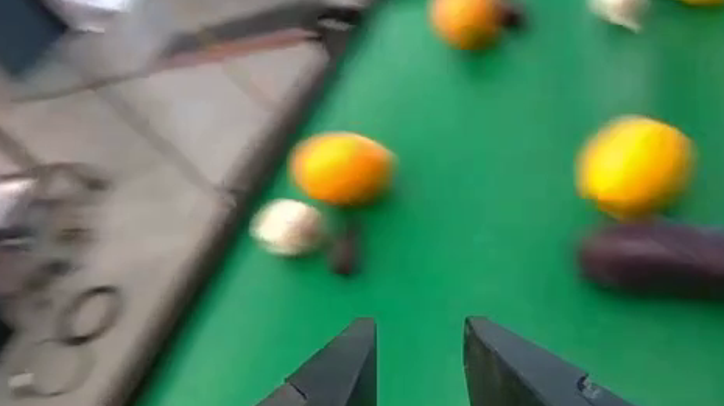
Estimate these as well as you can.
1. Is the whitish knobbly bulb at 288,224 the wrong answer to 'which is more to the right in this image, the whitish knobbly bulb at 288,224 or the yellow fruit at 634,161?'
yes
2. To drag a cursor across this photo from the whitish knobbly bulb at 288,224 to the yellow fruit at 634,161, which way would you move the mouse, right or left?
right
